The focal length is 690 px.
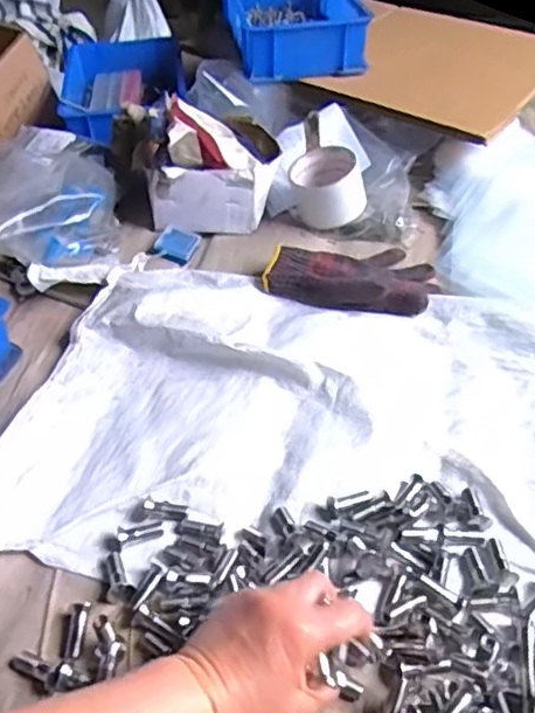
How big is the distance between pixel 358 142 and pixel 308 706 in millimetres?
678

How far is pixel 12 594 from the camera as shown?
20.72 inches

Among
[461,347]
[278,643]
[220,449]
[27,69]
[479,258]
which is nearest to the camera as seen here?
[278,643]

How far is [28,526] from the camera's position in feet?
1.813

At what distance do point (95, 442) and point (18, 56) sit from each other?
0.672 meters

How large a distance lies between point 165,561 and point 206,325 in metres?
0.236

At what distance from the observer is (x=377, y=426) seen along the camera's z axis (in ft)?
2.000

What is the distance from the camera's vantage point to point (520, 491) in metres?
0.565

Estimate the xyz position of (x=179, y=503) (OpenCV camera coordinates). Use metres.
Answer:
(-0.072, 0.119, 0.569)

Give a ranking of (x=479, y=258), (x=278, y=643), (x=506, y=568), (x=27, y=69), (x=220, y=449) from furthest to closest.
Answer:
1. (x=27, y=69)
2. (x=479, y=258)
3. (x=220, y=449)
4. (x=506, y=568)
5. (x=278, y=643)

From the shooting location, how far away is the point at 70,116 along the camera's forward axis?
0.925 meters

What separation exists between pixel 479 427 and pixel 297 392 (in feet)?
0.549

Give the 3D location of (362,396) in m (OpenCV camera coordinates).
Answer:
(0.088, 0.037, 0.637)

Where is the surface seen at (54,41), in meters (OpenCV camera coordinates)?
(-0.406, -0.599, 1.318)

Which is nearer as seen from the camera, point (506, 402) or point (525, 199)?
point (506, 402)

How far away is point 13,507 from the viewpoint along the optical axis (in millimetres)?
555

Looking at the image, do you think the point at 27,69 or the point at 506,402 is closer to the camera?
the point at 506,402

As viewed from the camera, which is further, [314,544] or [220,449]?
[220,449]

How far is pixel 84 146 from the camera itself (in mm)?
908

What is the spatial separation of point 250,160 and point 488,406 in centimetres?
40.7

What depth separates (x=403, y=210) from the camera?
33.22 inches

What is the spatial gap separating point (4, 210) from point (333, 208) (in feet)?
1.198

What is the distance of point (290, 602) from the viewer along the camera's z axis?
41.5 centimetres
